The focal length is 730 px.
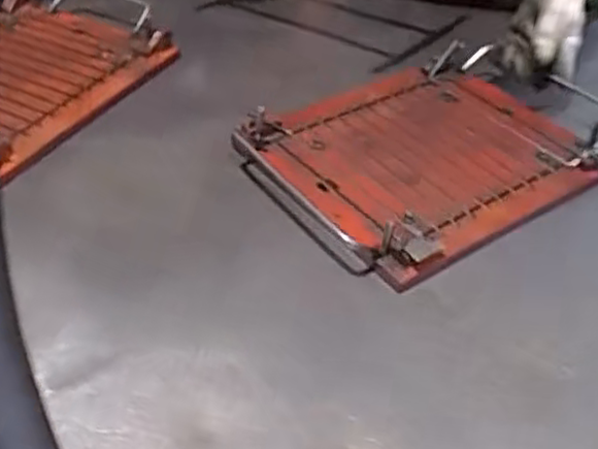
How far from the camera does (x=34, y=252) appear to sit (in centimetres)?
60.4

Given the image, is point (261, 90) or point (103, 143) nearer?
point (103, 143)

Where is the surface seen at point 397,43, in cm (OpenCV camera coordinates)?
(12.5, -22.9, 93.1)

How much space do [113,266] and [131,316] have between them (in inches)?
2.56

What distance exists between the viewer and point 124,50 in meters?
0.816

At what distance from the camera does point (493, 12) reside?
100.7 centimetres

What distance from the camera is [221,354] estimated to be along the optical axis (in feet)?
1.743

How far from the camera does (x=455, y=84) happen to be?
31.48 inches

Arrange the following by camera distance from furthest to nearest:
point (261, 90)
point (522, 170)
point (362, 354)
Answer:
point (261, 90)
point (522, 170)
point (362, 354)

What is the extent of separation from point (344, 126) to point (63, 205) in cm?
28.2

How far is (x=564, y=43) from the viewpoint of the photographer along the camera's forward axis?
739mm

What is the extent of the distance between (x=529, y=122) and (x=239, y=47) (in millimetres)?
365

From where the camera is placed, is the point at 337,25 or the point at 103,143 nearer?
the point at 103,143

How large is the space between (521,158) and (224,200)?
290mm

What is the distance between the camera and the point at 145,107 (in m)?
0.747

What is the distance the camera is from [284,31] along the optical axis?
36.57 inches

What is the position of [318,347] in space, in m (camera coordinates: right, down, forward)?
(0.014, 0.090, 0.542)

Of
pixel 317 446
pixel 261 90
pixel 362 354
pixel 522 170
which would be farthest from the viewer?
pixel 261 90

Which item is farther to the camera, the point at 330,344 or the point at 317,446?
the point at 330,344

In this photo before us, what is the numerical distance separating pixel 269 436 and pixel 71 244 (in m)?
0.250

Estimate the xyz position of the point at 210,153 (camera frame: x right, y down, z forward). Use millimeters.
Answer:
(-84, -67, 692)

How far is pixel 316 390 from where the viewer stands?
0.512m

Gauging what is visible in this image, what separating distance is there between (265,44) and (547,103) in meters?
0.352
